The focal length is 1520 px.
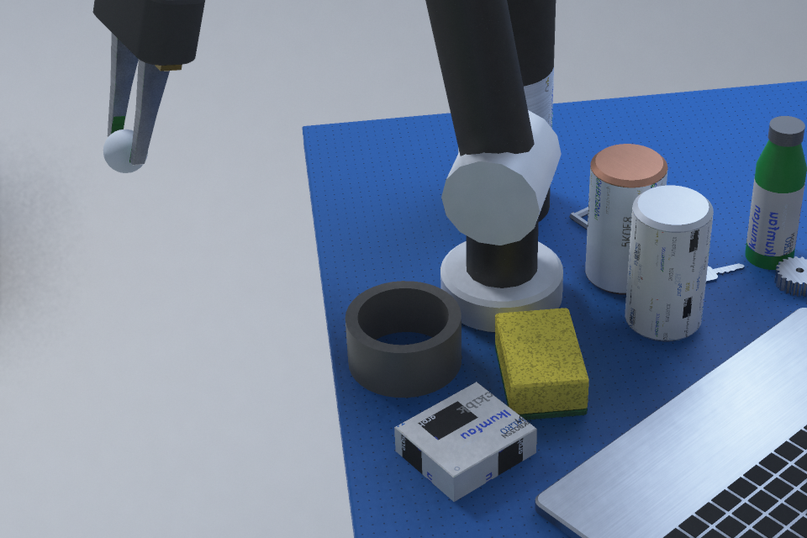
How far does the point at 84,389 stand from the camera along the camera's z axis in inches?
101.53

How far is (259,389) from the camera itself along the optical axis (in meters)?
2.564

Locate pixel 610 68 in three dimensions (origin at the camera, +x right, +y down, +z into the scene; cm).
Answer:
(46.5, -45.0, 340.5)

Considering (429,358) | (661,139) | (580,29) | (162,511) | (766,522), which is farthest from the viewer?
(580,29)

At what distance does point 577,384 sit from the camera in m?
1.208

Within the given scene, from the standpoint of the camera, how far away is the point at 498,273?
130.2 centimetres

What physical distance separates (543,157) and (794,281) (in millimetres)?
263

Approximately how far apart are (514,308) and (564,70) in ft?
7.150

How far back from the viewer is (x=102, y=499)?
2.367 metres

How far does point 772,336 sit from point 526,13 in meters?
0.345

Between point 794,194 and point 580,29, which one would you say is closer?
point 794,194

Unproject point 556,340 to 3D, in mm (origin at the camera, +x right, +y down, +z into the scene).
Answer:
(126, 58, 1248)

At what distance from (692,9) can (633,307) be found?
8.083 feet

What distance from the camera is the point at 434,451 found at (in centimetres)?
116.2

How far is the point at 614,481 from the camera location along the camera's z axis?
3.777 feet

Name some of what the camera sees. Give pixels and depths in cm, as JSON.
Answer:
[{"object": "can", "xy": [667, 262], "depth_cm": 124.6}, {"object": "box", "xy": [465, 440], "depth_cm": 117.0}]

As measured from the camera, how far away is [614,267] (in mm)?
1335
